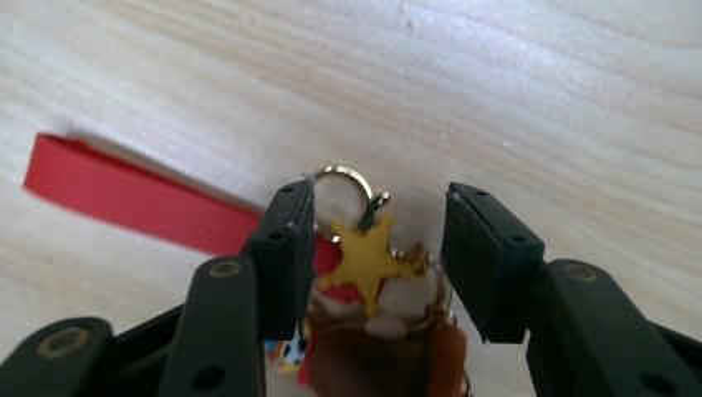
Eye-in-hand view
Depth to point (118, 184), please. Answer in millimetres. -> About 108 millimetres from the camera.
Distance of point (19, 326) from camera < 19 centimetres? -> yes
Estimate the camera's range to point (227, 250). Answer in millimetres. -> Maybe 114 millimetres.
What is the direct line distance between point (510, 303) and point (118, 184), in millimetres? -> Best guess: 112 millimetres.
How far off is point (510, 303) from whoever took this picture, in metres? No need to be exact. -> Point (510, 303) sits about 0.07 metres away.
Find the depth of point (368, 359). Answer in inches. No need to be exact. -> The depth is 4 inches.
